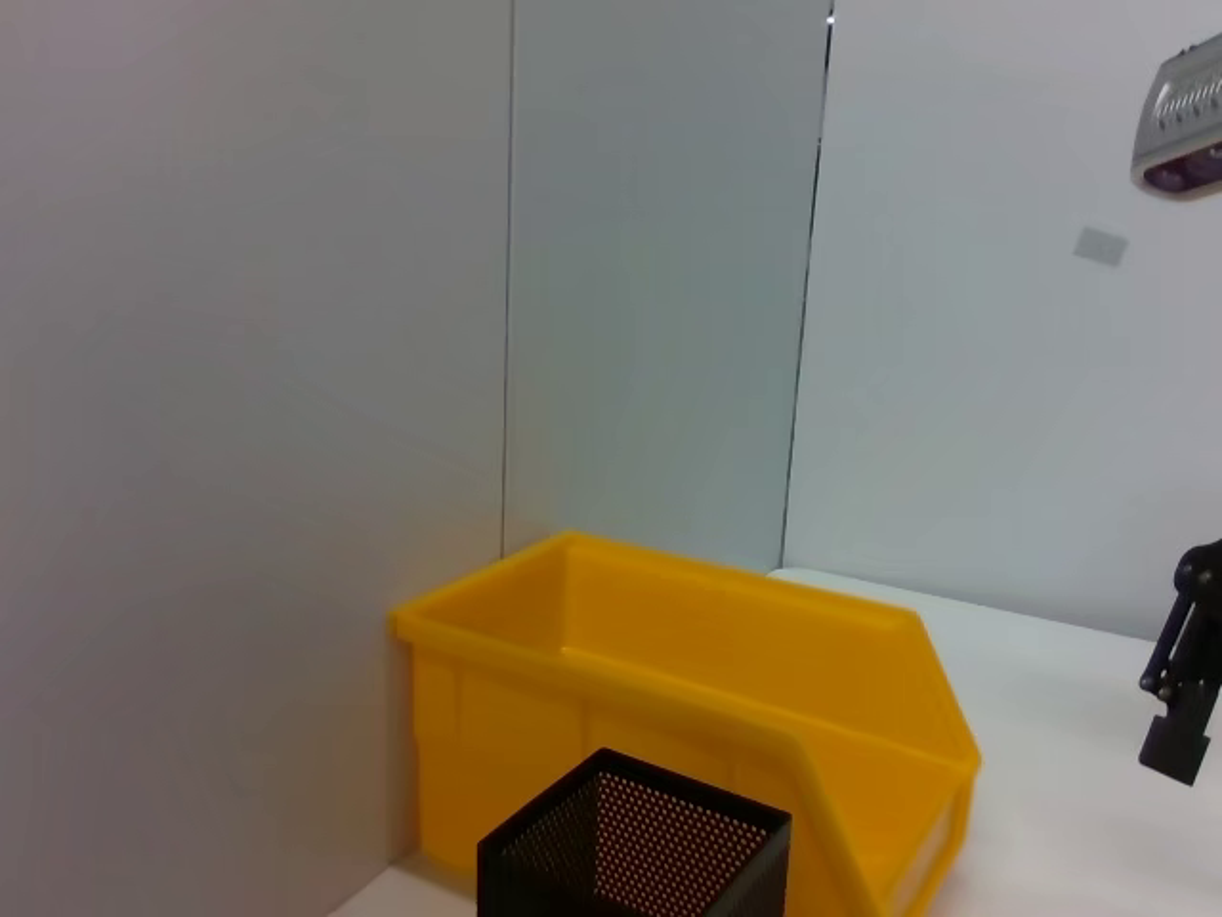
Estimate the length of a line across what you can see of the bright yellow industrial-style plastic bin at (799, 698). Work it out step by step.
Actual size: about 24.2 cm
Edge pixels: (413, 688), (978, 765)
Size in the image = sqrt((978 - 413)^2 + (765 - 688)^2) = 570 px
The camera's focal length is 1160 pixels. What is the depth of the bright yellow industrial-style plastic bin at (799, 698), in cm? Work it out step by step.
Distance = focal length * actual size / size in the image = 1160 * 24.2 / 570 = 49.2 cm
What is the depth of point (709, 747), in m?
0.416
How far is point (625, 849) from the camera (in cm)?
40.2
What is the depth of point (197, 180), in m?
0.363
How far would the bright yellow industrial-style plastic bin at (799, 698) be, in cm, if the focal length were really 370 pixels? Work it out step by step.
Distance = focal length * actual size / size in the image = 370 * 24.2 / 570 = 15.7 cm
